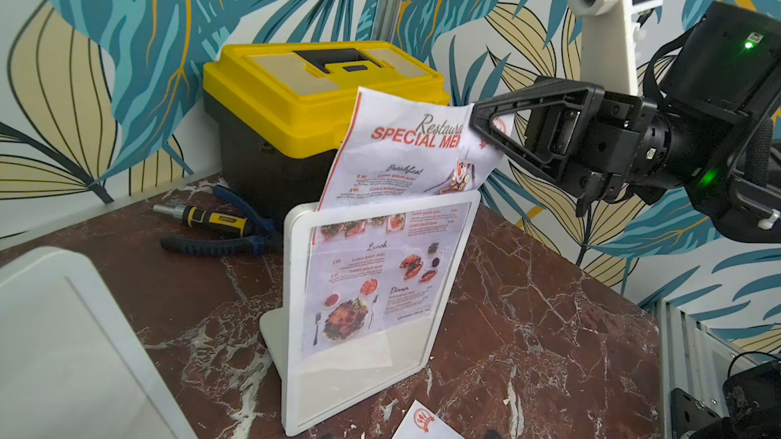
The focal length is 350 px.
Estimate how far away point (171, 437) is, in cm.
24.3
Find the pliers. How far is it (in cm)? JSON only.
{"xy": [264, 240], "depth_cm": 45.2}
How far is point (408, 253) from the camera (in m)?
0.303
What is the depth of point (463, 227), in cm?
32.8
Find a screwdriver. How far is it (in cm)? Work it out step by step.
Location: (190, 216)
Edges: (153, 208), (244, 227)
Apparent size = √((244 - 153)² + (227 - 208)²) = 93 px
Real size ≈ 11.3 cm
Depth = focal length × real size / apparent size = 350 × 11.3 / 93 = 42.5 cm
